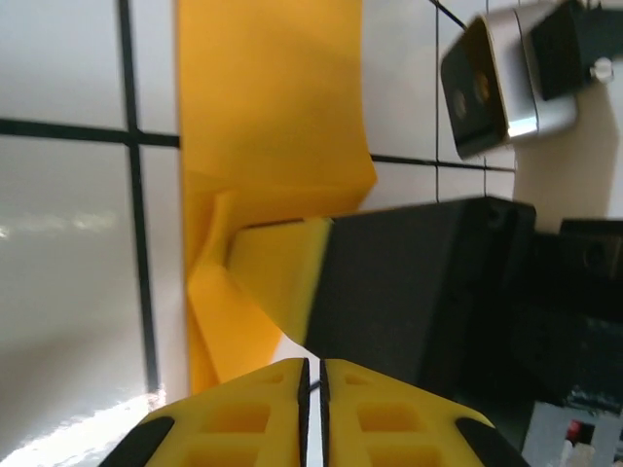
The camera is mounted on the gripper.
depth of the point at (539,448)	85 millimetres
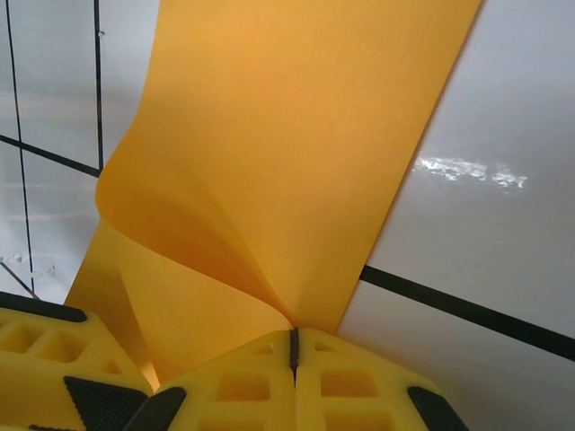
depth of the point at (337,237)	85 millimetres
